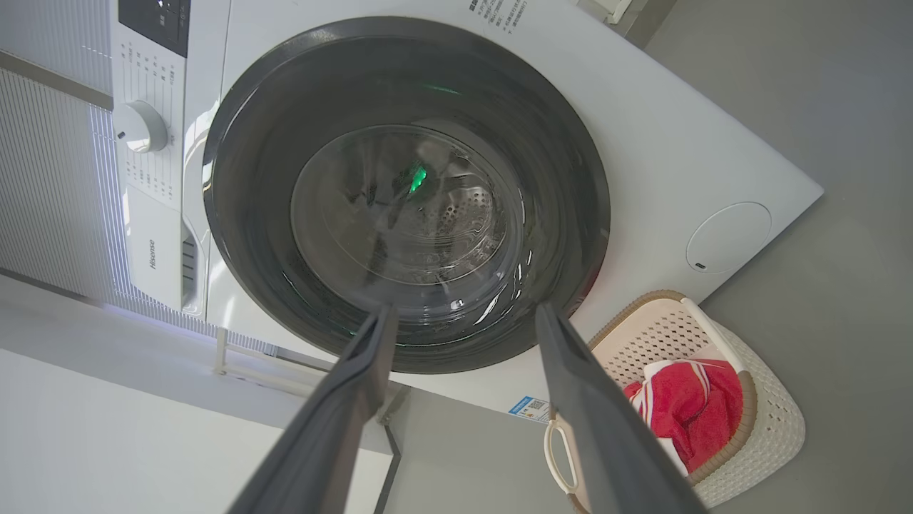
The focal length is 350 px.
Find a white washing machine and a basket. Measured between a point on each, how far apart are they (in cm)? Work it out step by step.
White washing machine: at (436, 155), depth ≈ 40.7 cm
Basket: at (660, 329), depth ≈ 47.1 cm
Gap in the image plane ≈ 37.2 cm
Depth gap = 47.1 − 40.7 = 6.4 cm
Straight-line distance = √(gap in the image plane² + depth gap²) = √(37.2² + 6.4²) = 37.7 cm
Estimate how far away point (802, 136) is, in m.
0.461
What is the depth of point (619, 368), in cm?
51.7
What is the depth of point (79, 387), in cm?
122.2
